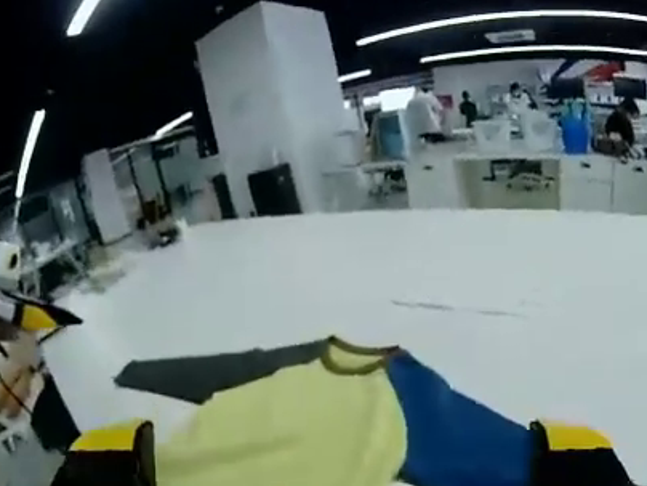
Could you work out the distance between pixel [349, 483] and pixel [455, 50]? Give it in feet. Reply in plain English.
Around 21.8 feet, point to point.
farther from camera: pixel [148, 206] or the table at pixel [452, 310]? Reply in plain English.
It's pixel [148, 206].
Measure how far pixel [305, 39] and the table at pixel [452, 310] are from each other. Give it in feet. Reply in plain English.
It's about 11.1 feet.
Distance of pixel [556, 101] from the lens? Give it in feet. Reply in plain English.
About 13.9 feet.
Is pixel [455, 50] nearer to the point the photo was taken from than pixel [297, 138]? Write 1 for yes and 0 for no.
0
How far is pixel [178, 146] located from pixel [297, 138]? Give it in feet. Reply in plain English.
About 11.9 feet apart.
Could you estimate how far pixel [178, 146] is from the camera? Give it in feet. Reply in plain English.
18.5 feet from the camera.
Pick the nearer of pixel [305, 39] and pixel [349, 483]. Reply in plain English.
It's pixel [349, 483].
